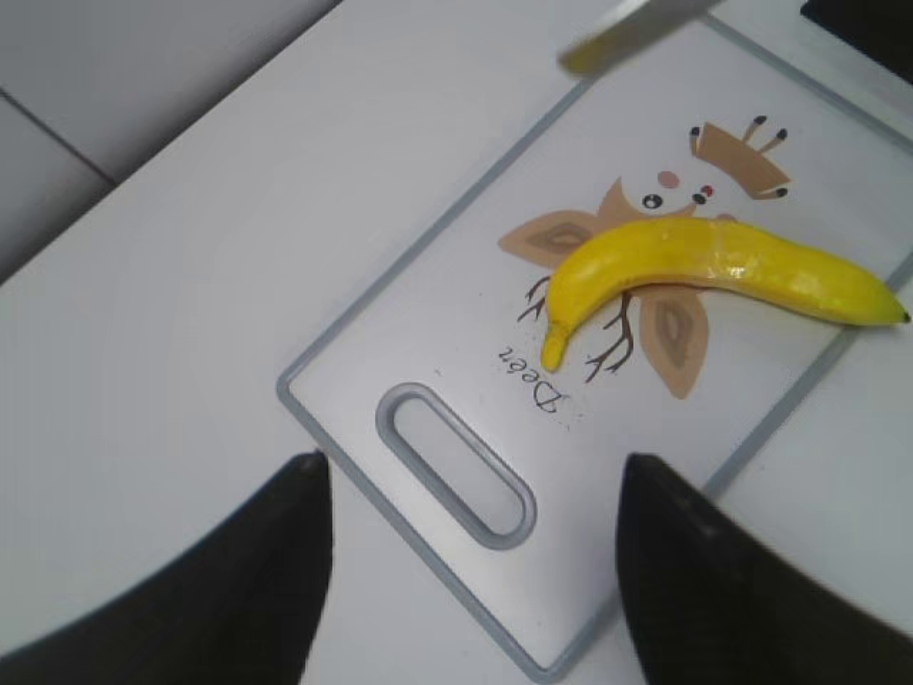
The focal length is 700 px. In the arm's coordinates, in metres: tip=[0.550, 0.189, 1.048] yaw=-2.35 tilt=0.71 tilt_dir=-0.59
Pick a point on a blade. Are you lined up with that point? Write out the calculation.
Blade: pixel (632, 24)
Going straight down, the gripper lands at: (541, 552)
Error right in the picture ≈ 0.066 m
Error up in the picture ≈ 0.326 m
Picture right, in the arm's axes = (cos(yaw), sin(yaw)) = (cos(-2.35), sin(-2.35)) = (-0.703, -0.711)
Picture up, in the arm's axes = (-sin(yaw), cos(yaw)) = (0.711, -0.703)
Move = error right × picture right + error up × picture up = 0.066 × (-0.703, -0.711) + 0.326 × (0.711, -0.703) = (0.185, -0.276) m
Goal = tip + move = (0.550, 0.189) + (0.185, -0.276) = (0.735, -0.087) m
Distance to move = √(0.185² + (-0.276)²) = 0.332 m
Lined up (within 0.02 m)? 0.332 ≥ 0.02, so no
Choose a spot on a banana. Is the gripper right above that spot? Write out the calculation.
Banana: pixel (708, 253)
Going straight down, the gripper lands at: (541, 552)
Error right in the picture ≈ 0.092 m
Error up in the picture ≈ 0.151 m
Picture right, in the arm's axes = (cos(yaw), sin(yaw)) = (cos(-2.35), sin(-2.35)) = (-0.703, -0.711)
Picture up, in the arm's axes = (-sin(yaw), cos(yaw)) = (0.711, -0.703)
Move = error right × picture right + error up × picture up = 0.092 × (-0.703, -0.711) + 0.151 × (0.711, -0.703) = (0.043, -0.172) m
Goal = tip + move = (0.550, 0.189) + (0.043, -0.172) = (0.593, 0.017) m
Distance to move = √(0.043² + (-0.172)²) = 0.177 m
Lined up (within 0.02 m)? 0.177 ≥ 0.02, so no
